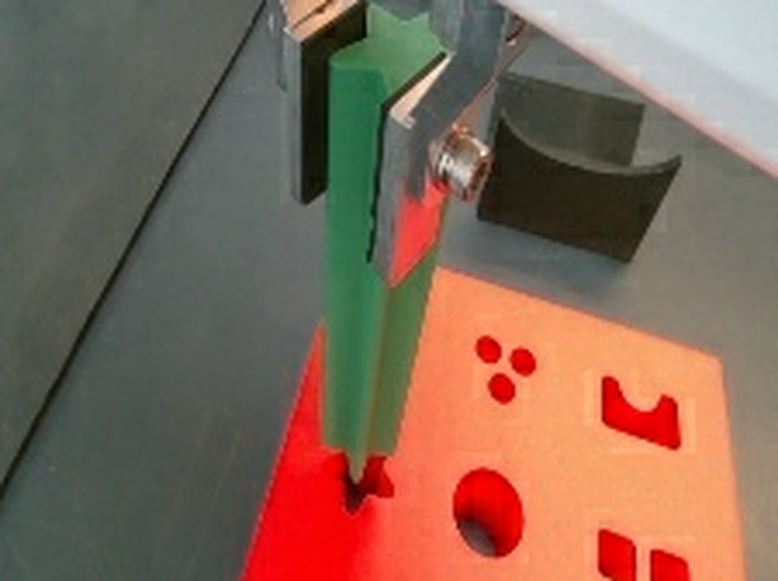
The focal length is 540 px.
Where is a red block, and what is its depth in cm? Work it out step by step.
Pixel: (530, 572)
Edge pixels: (264, 513), (734, 513)
Size in the image = 734 - 264 = 470 px
True size ~ 23.7 cm
Depth = focal length * true size / size in the image = 540 * 23.7 / 470 = 27.2 cm
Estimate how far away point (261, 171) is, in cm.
45.6
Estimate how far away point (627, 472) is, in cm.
28.1
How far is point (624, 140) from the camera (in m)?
0.451
